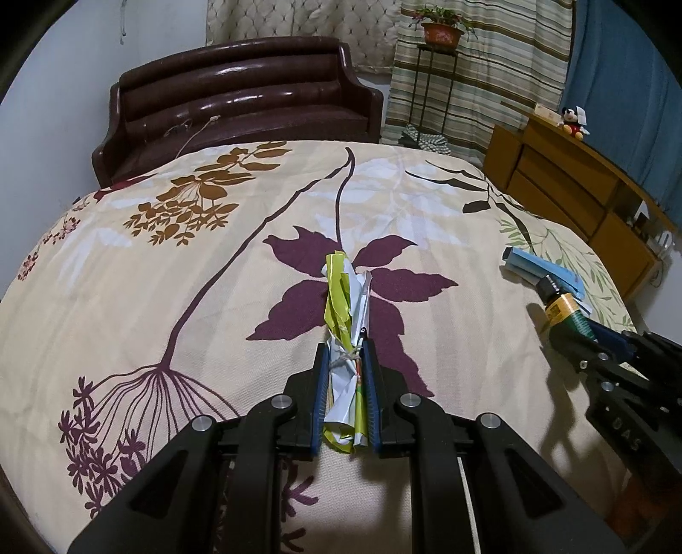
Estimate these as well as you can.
In camera coordinates, the surface at [500, 200] has a depth of 30 cm.
Comparing the surface at [440, 130] with the surface at [484, 341], the nearer to the camera is the surface at [484, 341].
The camera sees the surface at [385, 108] at a depth of 190 cm.
